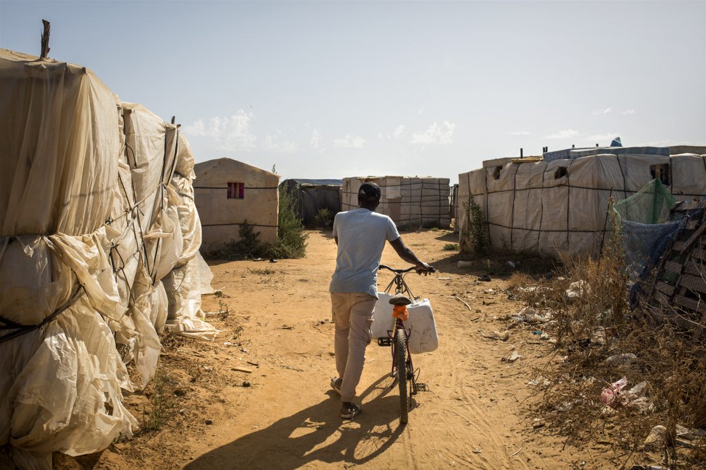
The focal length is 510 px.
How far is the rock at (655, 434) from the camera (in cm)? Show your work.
Edge pixels: (646, 437), (665, 437)
Real span ≈ 11.0 cm
Apparent span = 665 − 646 = 19 px
Distance from the camera = focal length × real span / apparent span = 510 × 11.0 / 19 = 295.3 cm
